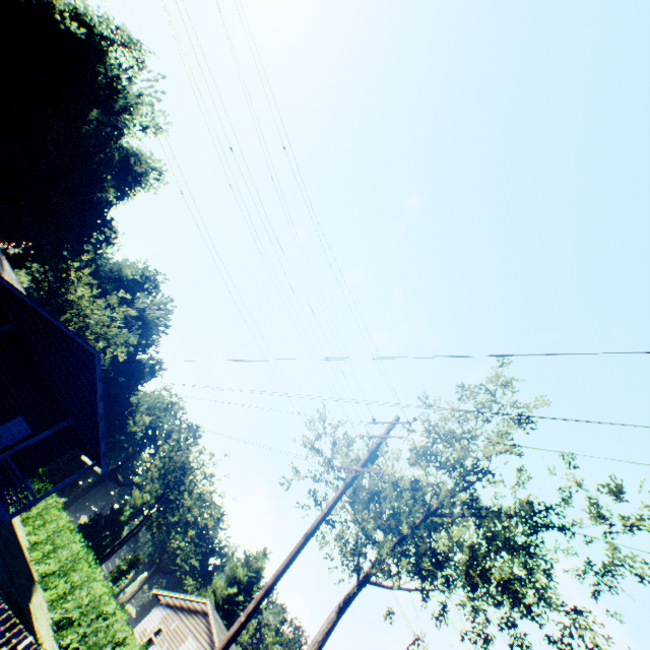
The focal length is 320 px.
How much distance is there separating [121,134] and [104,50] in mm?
12606

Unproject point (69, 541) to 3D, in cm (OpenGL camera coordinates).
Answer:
(-1711, -1452, -2177)

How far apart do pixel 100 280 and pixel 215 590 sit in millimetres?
63987

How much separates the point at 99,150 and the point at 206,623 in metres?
50.1

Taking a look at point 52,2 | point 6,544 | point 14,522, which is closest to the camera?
point 6,544

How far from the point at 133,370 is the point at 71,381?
54914 mm

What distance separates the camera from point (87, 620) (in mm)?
15312

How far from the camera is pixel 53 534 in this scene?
23.1 meters

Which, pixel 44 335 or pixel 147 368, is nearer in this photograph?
pixel 44 335

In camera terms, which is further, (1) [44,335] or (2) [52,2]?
(2) [52,2]

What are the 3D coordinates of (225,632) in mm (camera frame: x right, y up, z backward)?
(-8141, -25258, -26719)

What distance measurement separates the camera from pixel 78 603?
16.3 m

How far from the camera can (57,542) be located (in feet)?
71.6

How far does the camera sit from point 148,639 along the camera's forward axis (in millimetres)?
25844

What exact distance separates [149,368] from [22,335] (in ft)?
196

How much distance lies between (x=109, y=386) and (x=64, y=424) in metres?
45.4

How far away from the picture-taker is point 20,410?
1797 cm

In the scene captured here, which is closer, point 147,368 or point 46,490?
point 46,490

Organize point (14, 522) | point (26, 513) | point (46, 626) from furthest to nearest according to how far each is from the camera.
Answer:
point (26, 513)
point (14, 522)
point (46, 626)

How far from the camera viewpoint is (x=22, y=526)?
2512 centimetres

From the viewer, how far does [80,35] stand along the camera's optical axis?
136 ft

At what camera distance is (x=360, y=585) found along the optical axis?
1570 cm

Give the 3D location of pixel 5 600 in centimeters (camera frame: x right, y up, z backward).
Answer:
(-1176, -1015, -1196)
